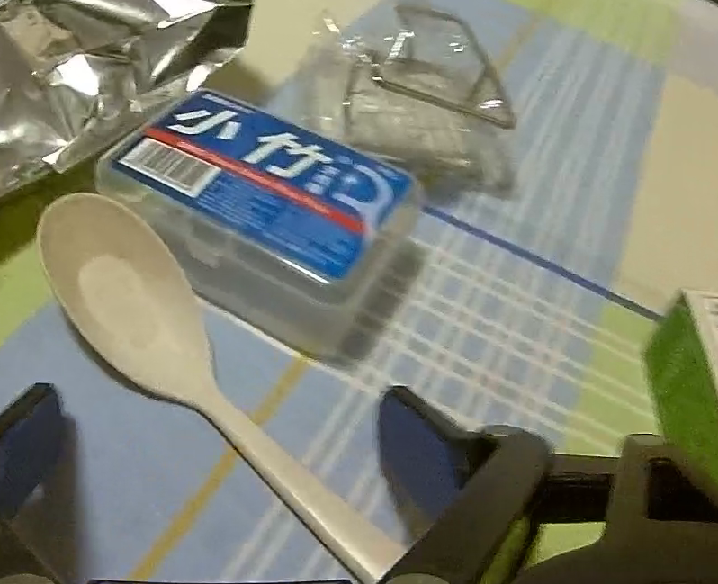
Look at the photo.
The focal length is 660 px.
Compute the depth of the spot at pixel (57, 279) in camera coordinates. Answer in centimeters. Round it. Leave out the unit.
16
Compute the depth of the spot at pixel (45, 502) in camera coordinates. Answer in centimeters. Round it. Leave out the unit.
14
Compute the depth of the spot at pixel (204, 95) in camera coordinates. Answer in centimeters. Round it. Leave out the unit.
20
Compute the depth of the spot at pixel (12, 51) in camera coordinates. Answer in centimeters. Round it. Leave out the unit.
18
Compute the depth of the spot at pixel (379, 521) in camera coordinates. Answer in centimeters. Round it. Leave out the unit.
15
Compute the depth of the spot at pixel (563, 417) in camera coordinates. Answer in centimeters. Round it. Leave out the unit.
18
